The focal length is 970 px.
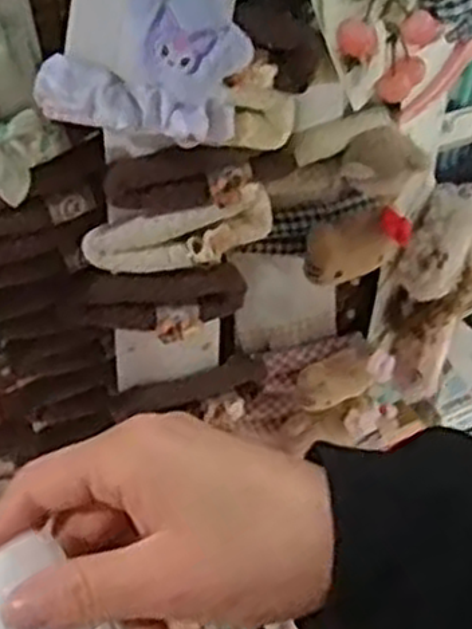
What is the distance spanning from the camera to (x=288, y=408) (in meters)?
0.71

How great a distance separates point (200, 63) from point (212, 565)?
0.683 ft

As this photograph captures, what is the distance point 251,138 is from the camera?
47.7cm

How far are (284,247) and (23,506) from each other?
298mm

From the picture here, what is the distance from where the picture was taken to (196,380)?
60.8 centimetres

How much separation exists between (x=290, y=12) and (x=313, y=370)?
0.893 feet

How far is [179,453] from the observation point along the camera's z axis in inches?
12.32

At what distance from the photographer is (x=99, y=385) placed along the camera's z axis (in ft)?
1.96

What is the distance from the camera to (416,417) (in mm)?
943

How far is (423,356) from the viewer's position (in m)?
0.73

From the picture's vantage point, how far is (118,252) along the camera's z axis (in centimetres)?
50.9

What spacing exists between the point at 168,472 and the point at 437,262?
37.8 cm

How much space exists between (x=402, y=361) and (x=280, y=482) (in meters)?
0.46

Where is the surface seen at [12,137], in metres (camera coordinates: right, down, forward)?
(-0.102, -0.082, 0.442)

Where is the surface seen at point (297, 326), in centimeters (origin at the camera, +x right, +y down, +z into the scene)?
(4.2, 0.7, 67.0)

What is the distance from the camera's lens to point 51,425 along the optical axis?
2.080 ft

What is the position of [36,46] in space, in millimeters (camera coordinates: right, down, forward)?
(-93, -125, 445)

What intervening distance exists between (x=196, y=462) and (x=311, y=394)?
35.8 cm

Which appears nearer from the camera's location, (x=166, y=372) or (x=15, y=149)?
(x=15, y=149)
